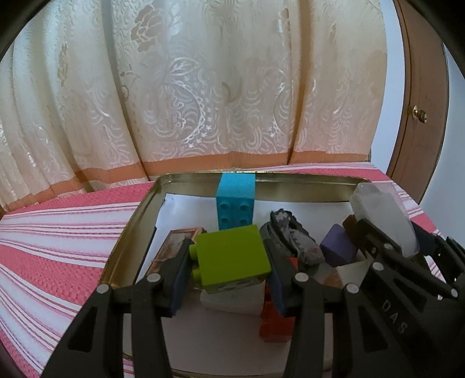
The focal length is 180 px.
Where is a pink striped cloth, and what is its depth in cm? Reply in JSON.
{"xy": [78, 248], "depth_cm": 17.3}
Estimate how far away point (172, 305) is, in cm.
6.6
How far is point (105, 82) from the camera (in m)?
0.172
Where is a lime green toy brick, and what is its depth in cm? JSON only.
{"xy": [231, 257], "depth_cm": 9.3}
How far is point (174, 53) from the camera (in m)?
0.172
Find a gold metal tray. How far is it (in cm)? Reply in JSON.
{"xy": [280, 187], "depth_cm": 21.9}
